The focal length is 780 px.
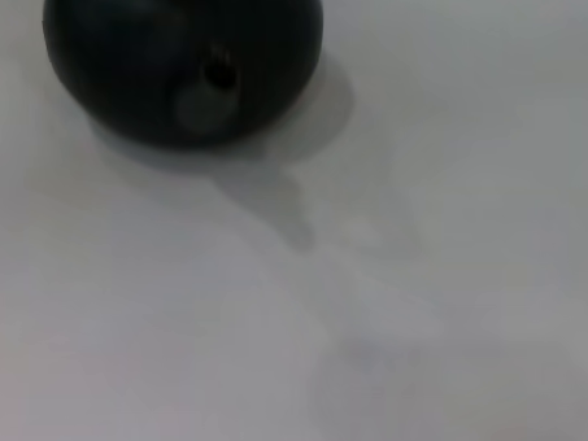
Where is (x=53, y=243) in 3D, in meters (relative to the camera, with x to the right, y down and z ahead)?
(-0.102, 0.010, 0.336)

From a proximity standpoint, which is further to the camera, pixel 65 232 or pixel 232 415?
pixel 65 232

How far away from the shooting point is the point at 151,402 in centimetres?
28.5

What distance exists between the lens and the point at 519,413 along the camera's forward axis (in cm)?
28.6

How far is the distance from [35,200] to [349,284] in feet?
0.481

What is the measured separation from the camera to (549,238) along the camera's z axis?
346mm

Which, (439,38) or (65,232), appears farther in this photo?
(439,38)

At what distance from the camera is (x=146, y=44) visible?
0.318 m

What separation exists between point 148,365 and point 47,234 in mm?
83

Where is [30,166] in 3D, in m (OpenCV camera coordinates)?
(-0.124, -0.025, 0.368)

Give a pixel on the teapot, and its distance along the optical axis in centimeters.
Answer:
(184, 36), 31.5 centimeters

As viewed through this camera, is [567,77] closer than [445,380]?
No

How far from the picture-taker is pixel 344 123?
0.396 m

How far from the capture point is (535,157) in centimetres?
38.1

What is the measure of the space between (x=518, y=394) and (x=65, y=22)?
0.237 metres

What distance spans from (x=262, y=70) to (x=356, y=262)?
9.2cm

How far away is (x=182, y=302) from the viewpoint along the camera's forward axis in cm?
31.6

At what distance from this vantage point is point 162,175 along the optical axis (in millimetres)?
367
